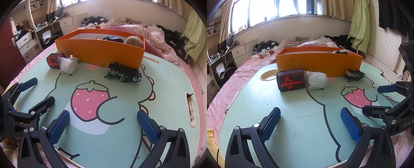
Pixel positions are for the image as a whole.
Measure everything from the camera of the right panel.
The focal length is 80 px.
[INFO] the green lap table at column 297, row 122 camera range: 11 centimetres
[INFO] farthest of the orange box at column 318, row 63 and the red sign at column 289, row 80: the orange box
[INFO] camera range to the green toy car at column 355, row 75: 19 centimetres
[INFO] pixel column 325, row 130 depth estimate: 10 centimetres
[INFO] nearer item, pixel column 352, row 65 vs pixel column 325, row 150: pixel column 325, row 150
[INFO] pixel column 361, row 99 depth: 14 centimetres
